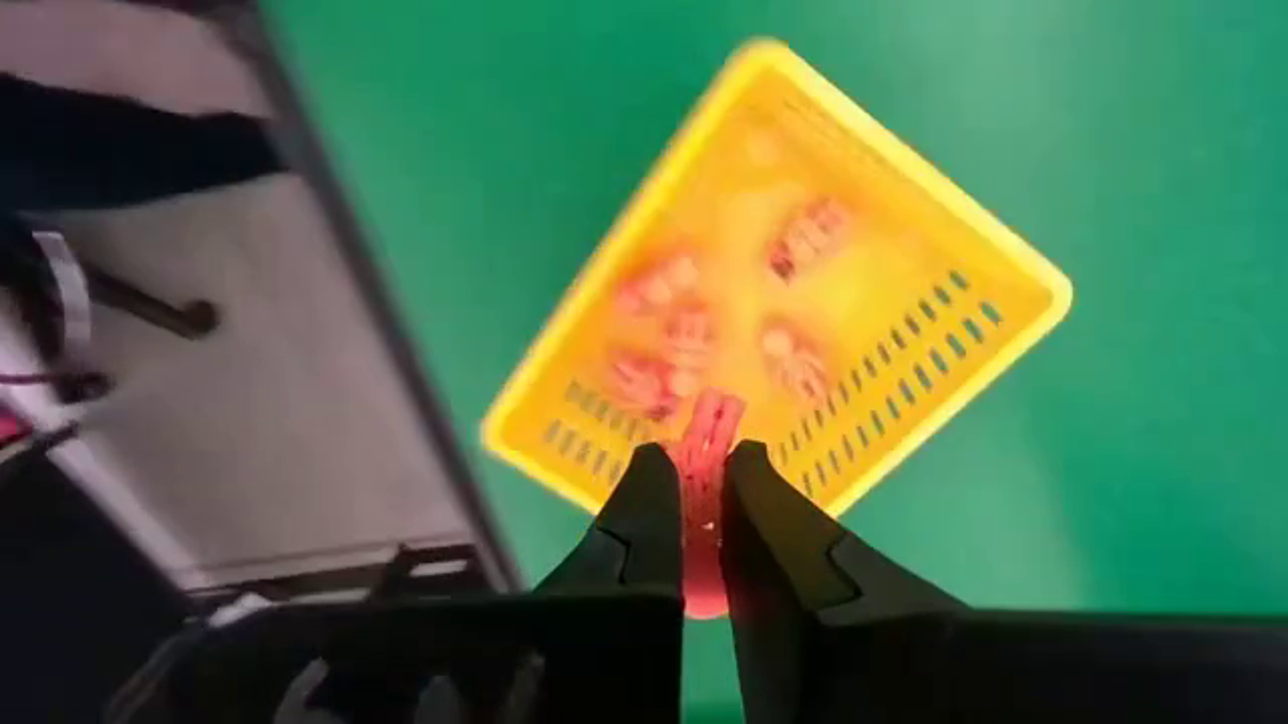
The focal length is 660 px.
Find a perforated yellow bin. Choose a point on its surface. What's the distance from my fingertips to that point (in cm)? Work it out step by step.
Where the fingertips would meet: at (711, 476), depth ≈ 10.9 cm
Perforated yellow bin: at (870, 298), depth ≈ 23.2 cm
Ahead = object depth - fingertip depth = 23.2 - 10.9 = 12.3 cm
Right of the fingertips ≈ 6.8 cm
Down from the fingertips ≈ -4.2 cm
Total distance = √(ahead² + right² + down²) = √(12.3² + 6.8² + (-4.2)²) = 14.7 cm
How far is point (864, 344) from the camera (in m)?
0.237
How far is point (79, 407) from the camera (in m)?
1.286
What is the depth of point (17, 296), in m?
1.124
